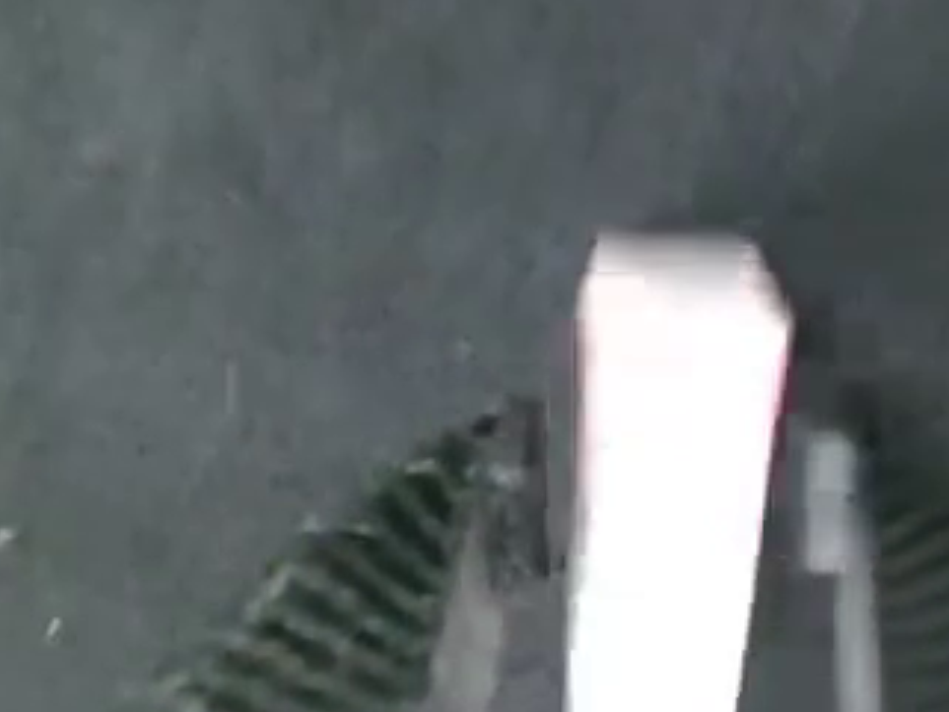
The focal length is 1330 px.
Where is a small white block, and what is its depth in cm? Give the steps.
Location: (678, 583)
Edge pixels: (573, 534), (762, 541)
Size in pixels = √((762 − 573)² + (541 − 534)²) = 189 px
Real size ≈ 1.8 cm
Depth = focal length × real size / size in pixels = 1330 × 1.8 / 189 = 12.7 cm
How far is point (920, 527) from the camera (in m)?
0.110
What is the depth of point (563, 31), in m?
0.123
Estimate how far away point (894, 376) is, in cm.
13.7
